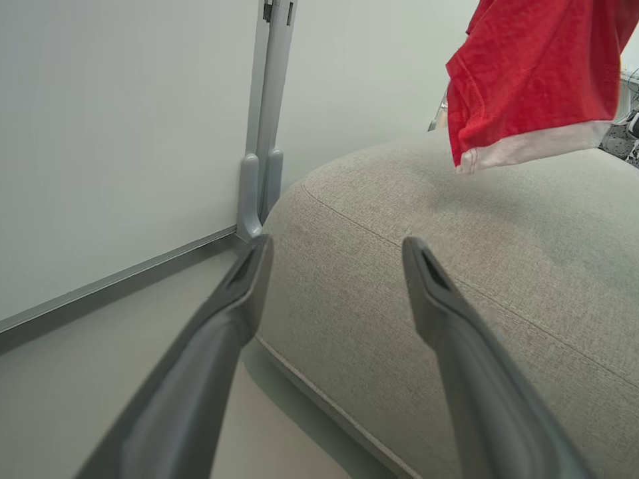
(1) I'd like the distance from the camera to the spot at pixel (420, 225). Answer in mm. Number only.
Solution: 314
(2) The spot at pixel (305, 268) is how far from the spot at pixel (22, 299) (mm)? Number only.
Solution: 390
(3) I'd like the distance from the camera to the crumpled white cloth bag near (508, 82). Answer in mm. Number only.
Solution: Not visible.
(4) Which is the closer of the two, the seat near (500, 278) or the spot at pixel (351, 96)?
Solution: seat near (500, 278)
